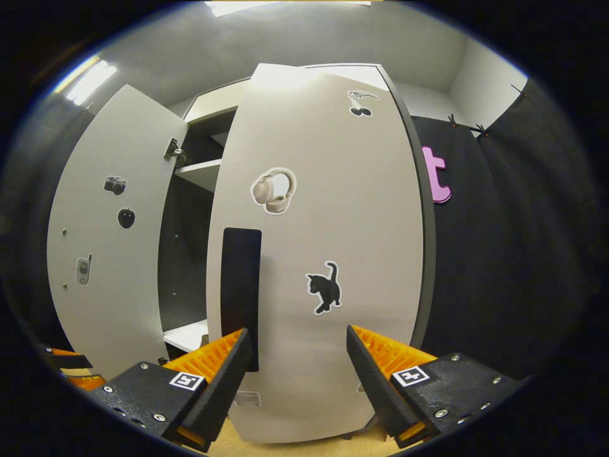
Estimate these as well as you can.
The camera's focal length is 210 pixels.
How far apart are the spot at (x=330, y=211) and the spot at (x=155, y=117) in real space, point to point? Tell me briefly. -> Measured in 3D, the distance from the spot at (x=330, y=211) to the spot at (x=155, y=117) is 0.450m.
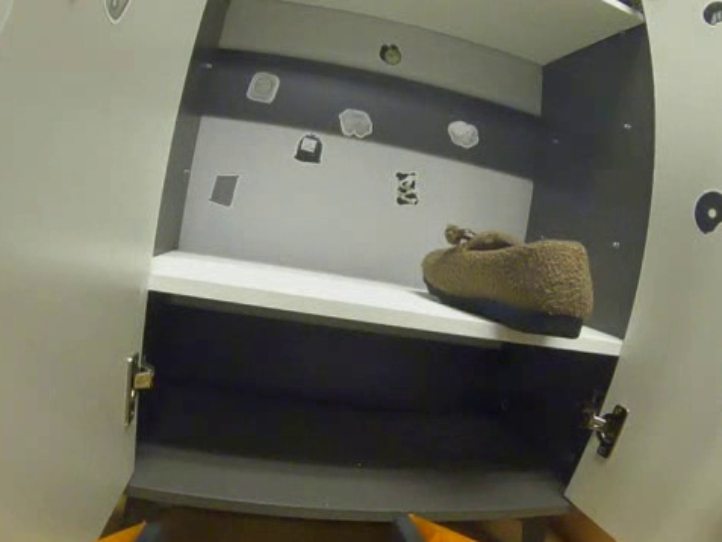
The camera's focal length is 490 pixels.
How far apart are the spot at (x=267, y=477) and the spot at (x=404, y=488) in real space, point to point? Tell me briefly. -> Measured in 3D, the distance from the spot at (x=267, y=477) to the spot at (x=404, y=488) is 0.142m.
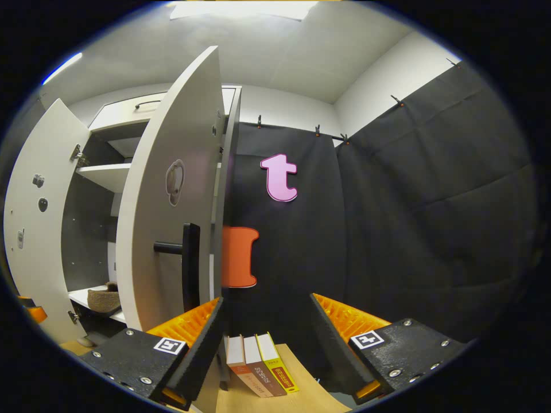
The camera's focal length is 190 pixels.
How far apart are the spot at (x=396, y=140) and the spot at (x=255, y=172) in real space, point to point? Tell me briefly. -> Measured in 3D, the distance from the spot at (x=396, y=140) to the spot at (x=255, y=172) is 0.705m.
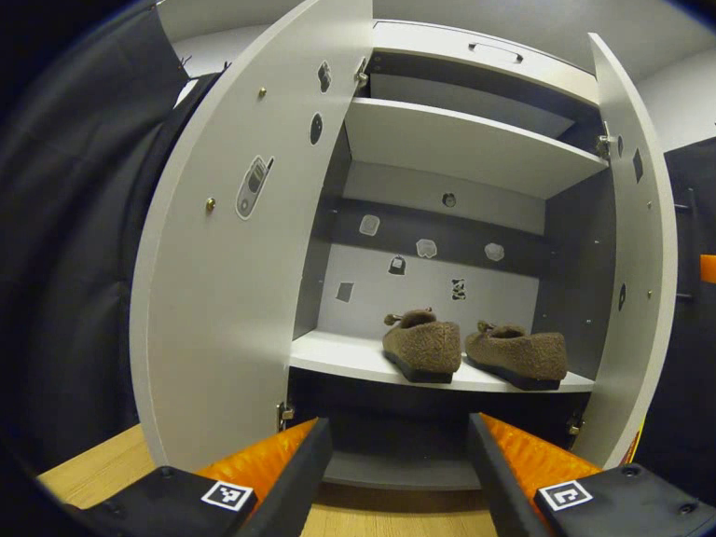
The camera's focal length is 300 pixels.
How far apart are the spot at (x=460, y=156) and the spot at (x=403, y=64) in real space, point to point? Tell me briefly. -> Measured in 3D, the distance from the spot at (x=460, y=156) to the spot at (x=403, y=64) is 0.249m.
